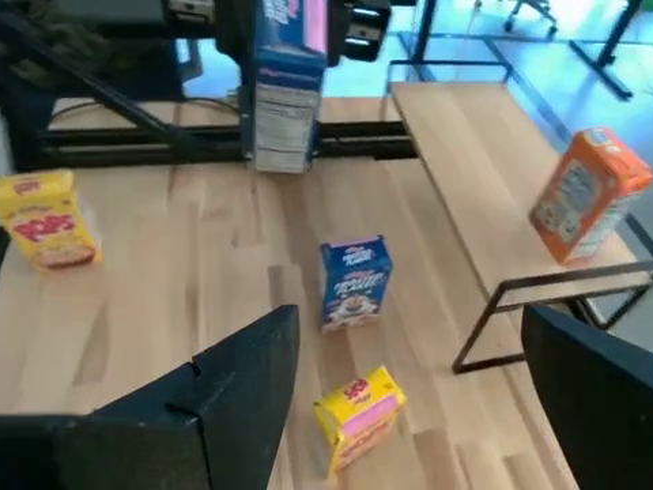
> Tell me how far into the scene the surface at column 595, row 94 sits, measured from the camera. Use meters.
2.781 meters, roughly.
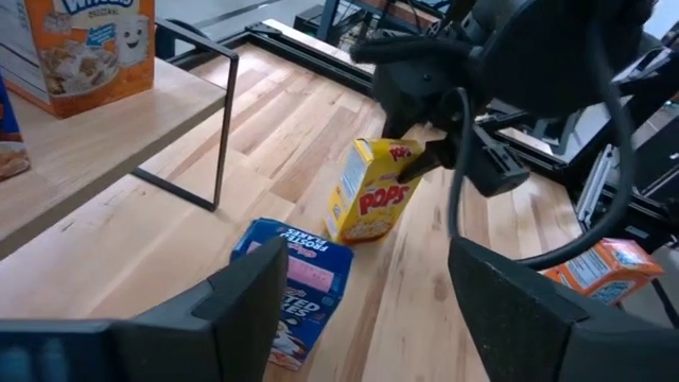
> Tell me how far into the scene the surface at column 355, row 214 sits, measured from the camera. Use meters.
0.362 meters, roughly.
